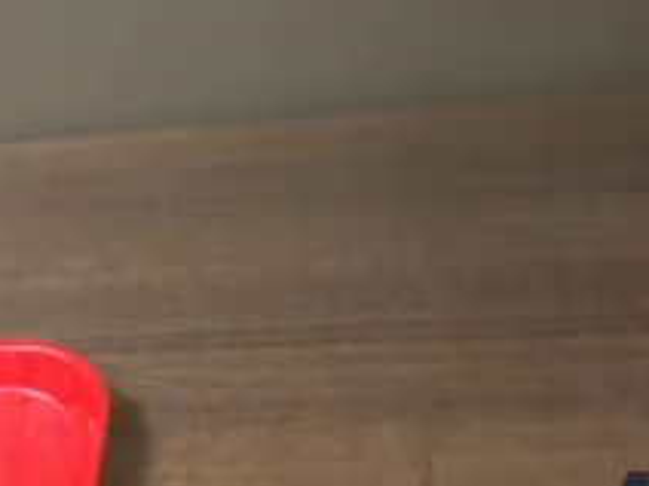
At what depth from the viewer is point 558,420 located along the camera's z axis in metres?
0.39

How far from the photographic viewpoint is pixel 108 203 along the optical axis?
0.53m

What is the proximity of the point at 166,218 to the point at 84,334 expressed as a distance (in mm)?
104

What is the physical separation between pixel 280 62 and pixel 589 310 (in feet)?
0.84

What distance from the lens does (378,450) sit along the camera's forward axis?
37.1 cm

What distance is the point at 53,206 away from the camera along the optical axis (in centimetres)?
53.3

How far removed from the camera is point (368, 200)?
0.53 meters

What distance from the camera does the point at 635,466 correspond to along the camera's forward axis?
0.36 meters

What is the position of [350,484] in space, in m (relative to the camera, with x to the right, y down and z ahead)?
(0.007, 0.082, 0.358)

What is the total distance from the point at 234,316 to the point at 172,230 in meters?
0.08

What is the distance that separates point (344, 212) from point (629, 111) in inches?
7.71

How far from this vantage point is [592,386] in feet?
1.31

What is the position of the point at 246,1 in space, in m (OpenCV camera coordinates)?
(-0.047, -0.145, 0.589)

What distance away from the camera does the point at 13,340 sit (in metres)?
0.40

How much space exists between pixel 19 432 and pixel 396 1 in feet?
1.16

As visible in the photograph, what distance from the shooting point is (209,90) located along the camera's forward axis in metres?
0.61

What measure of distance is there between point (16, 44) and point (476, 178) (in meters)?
0.28

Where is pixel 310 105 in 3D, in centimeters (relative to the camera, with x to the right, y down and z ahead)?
(-1.0, -8.7, 62.9)
